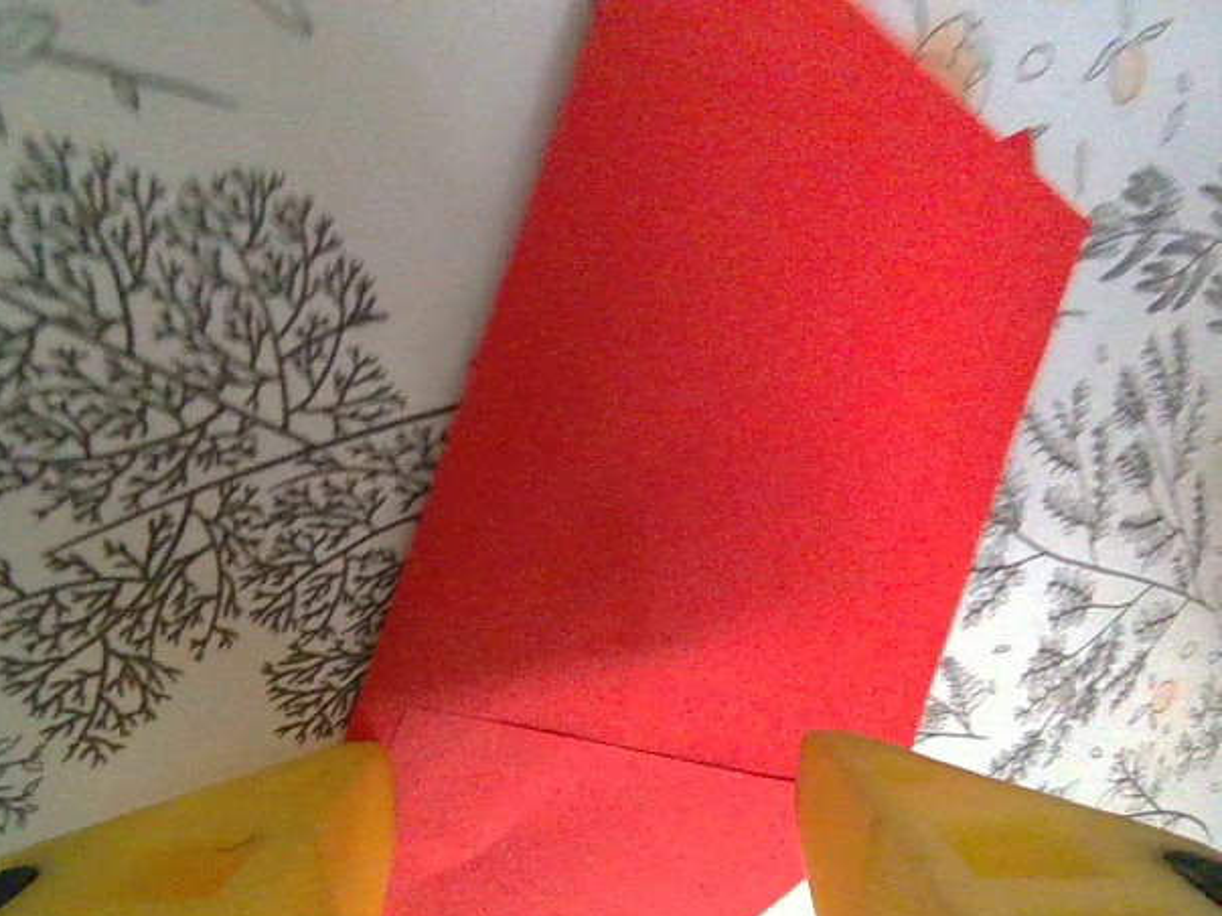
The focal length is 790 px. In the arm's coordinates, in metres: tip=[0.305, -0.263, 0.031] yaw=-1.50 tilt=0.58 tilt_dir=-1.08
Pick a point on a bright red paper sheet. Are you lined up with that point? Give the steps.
Bright red paper sheet: pixel (692, 552)
Spot straight below the gripper: (542, 727)
Offset right in the image ≈ 0.024 m
Offset up in the image ≈ 0.021 m
Image right, in the arm's axes = (cos(yaw), sin(yaw)) = (cos(-1.50), sin(-1.50)) = (0.071, -0.997)
Image up, in the arm's axes = (-sin(yaw), cos(yaw)) = (0.997, 0.071)
Move = offset right × image right + offset up × image up = 0.024 × (0.071, -0.997) + 0.021 × (0.997, 0.071) = (0.023, -0.022) m
New position = tip + move = (0.305, -0.263) + (0.023, -0.022) = (0.328, -0.285) m
Length of the move = √(0.023² + (-0.022)²) = 0.032 m
Lined up (within 0.02 m)? 0.032 ≥ 0.02, so no
